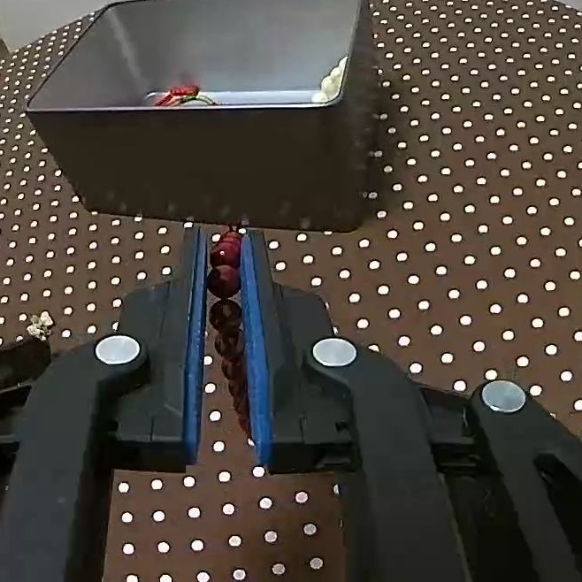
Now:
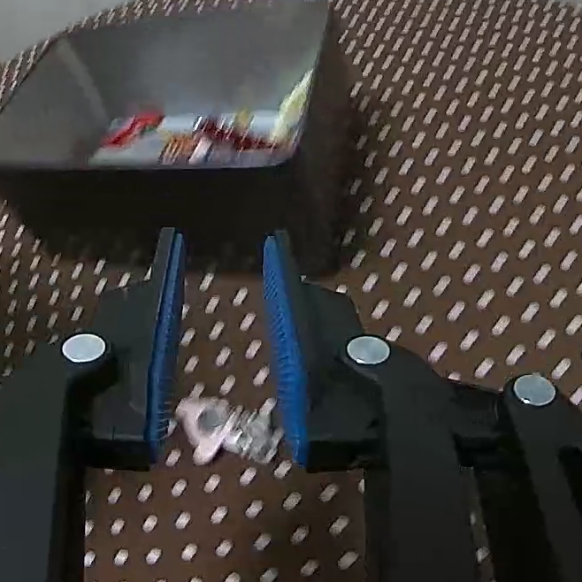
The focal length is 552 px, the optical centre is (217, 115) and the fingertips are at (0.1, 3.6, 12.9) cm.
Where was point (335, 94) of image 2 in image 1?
[366, 68]
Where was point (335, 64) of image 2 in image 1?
[367, 41]
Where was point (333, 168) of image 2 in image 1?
[361, 133]
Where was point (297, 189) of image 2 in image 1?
[337, 139]
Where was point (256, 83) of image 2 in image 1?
[293, 56]
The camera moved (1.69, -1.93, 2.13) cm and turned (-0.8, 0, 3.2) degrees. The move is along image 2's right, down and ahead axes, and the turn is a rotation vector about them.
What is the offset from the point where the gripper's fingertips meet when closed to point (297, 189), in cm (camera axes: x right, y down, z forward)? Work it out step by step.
Match in image 1: (337, 139)
Lens distortion: small
Corrected for the turn = (337, 139) rotated by (0.8, 0, -3.2) degrees = (338, 125)
Shift in y = 125 − 189 = -64 px
Pixels from centre = 125 − 115 = 10 px
Depth = (focal length × move down − pixels from centre × move ahead) ÷ shift = (552 × (-1.93) − 10 × 2.13) ÷ (-64) = (-1065.36 − 21.3) ÷ (-64) = -1086.66 ÷ (-64) = 17.0 cm
Right of the camera = (x − centre x) × depth ÷ focal length = (297 − 217) × 17.0 ÷ 552 = 2.5 cm
Down from the camera = (y − centre y) × depth ÷ focal length = (189 − 115) × 17.0 ÷ 552 = 2.3 cm
From the fingertips = (right, down, depth) − fingertips = (2.5, 2.3, 17.0) − (0.1, 3.6, 12.9) = (2.4, -1.3, 4.1) cm
Would the fingertips close on that exact spot? no
